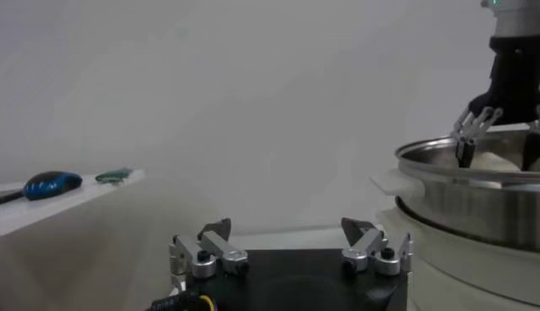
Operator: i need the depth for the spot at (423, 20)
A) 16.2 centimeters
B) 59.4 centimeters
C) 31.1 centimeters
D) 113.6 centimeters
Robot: B
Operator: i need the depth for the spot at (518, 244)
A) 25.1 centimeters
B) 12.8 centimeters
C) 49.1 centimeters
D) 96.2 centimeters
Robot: A
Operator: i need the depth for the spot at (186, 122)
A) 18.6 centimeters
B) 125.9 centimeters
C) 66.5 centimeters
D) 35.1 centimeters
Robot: C
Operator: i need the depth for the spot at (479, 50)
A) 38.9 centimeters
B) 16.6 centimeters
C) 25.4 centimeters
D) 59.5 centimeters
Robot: D
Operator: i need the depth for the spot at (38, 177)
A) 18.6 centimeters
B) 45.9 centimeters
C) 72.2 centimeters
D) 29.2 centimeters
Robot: B
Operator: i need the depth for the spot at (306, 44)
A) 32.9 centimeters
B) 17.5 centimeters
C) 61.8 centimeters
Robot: C
